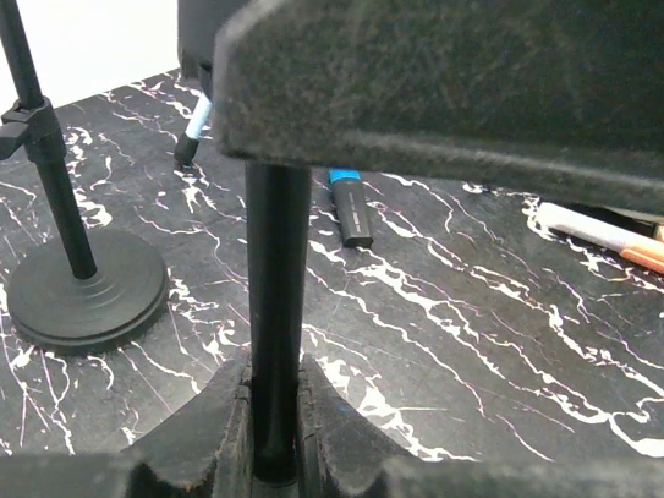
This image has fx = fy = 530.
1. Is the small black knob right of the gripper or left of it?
left
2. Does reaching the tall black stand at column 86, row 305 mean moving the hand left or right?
left
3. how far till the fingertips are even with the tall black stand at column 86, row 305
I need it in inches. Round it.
roughly 6 in
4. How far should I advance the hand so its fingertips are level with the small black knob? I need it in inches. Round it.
roughly 6 in
